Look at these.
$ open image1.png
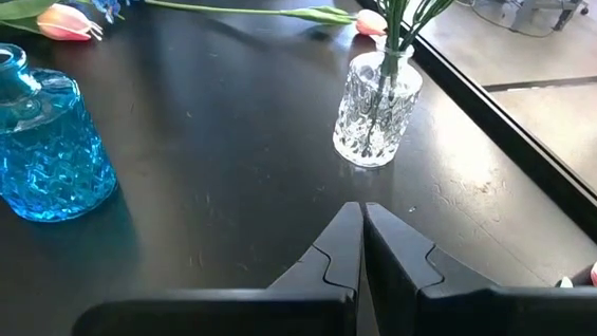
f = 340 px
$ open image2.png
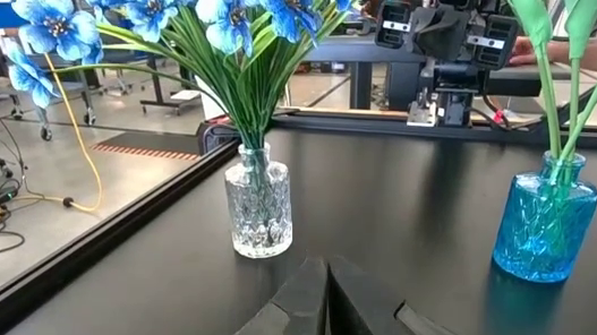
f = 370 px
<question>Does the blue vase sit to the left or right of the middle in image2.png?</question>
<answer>right</answer>
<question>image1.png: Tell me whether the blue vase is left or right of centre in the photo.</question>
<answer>left</answer>
